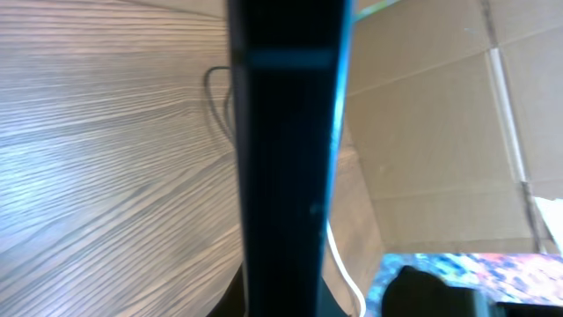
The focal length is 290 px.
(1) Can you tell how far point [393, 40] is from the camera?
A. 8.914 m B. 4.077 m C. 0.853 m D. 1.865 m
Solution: C.
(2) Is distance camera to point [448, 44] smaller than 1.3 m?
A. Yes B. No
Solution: A.
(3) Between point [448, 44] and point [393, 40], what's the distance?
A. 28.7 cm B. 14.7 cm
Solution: B.
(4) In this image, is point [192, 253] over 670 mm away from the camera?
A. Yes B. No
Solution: B.
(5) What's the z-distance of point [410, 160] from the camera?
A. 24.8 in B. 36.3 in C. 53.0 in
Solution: B.
